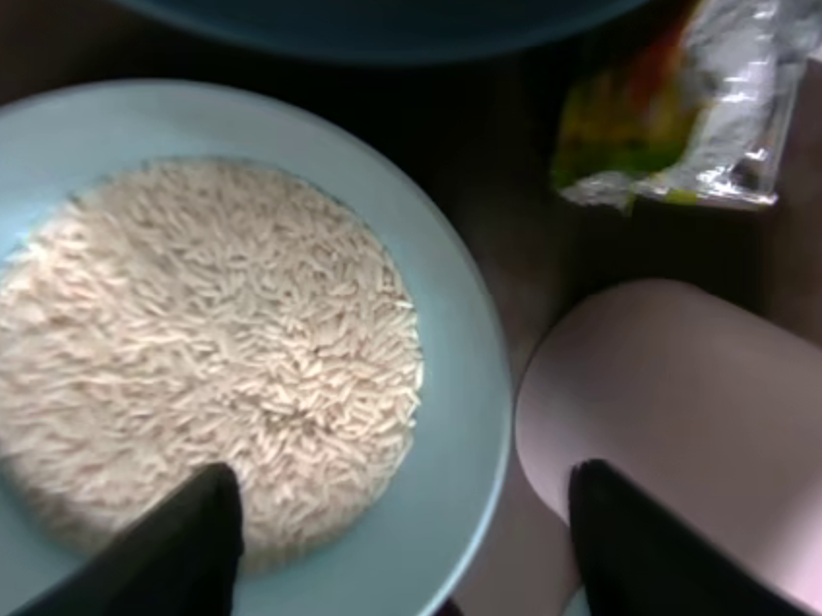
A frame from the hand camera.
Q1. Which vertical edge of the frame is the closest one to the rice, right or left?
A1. left

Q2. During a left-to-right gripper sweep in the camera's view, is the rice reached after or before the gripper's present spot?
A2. before

